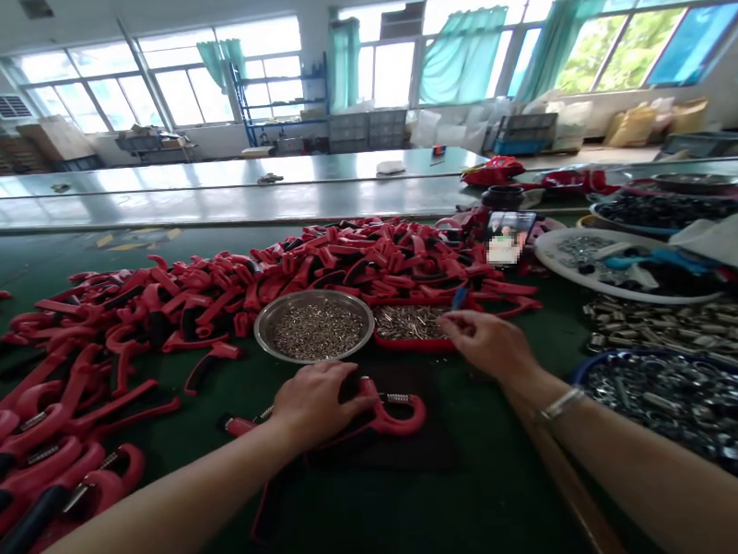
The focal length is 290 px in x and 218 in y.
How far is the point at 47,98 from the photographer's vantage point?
3987 millimetres

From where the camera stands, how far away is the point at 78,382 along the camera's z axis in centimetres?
32.8

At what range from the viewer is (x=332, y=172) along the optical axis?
237.62 inches

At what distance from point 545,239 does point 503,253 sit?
153 millimetres

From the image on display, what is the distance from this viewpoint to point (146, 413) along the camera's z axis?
328mm

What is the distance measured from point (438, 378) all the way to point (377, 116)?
5.162 m

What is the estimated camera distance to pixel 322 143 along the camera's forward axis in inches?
188.05

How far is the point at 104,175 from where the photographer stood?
15.354 ft

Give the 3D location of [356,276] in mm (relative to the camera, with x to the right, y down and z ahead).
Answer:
(-28, -3, 541)

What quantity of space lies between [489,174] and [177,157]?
6.356 metres

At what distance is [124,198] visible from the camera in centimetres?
556.9

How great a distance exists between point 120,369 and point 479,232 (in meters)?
0.726

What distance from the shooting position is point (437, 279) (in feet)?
1.855

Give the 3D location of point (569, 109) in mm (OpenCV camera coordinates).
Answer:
(2797, -3181, 4655)

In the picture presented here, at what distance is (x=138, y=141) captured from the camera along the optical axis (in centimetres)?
487.5

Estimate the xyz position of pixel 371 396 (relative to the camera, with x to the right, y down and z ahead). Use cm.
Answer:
(0.0, 18.8, 35.3)

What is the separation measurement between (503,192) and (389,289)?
1.121 ft
